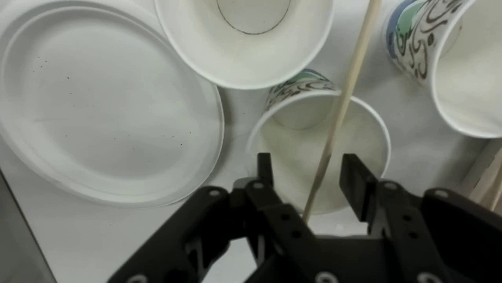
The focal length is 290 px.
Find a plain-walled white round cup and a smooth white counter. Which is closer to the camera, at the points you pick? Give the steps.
Plain-walled white round cup: at (243, 59), depth ≈ 19.4 cm
Smooth white counter: at (90, 244), depth ≈ 39.1 cm
Depths: 19.4 < 39.1
Closer: plain-walled white round cup
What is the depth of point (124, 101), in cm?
28.4
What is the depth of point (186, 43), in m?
0.156
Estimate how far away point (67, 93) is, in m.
0.282
